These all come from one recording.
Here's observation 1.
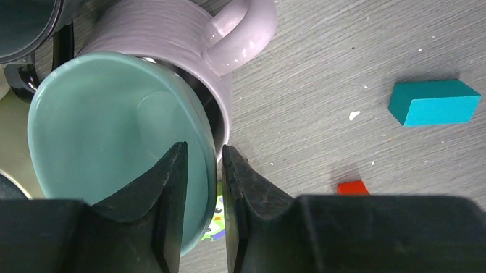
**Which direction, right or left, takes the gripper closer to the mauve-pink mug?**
left

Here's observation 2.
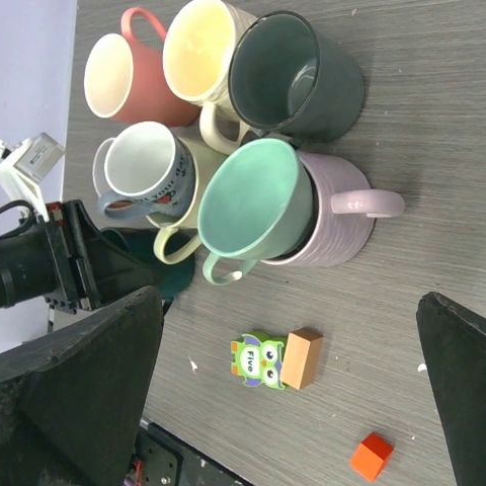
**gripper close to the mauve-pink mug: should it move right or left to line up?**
right

